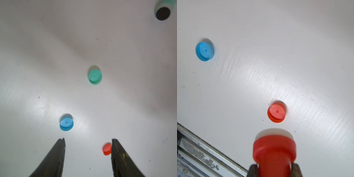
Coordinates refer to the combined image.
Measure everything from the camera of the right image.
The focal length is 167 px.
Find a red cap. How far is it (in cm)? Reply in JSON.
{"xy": [277, 112], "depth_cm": 23.6}
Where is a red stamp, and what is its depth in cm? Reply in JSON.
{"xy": [274, 149], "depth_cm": 9.5}
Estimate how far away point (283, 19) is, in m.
0.202
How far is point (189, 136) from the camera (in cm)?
29.5
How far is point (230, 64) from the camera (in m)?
0.236
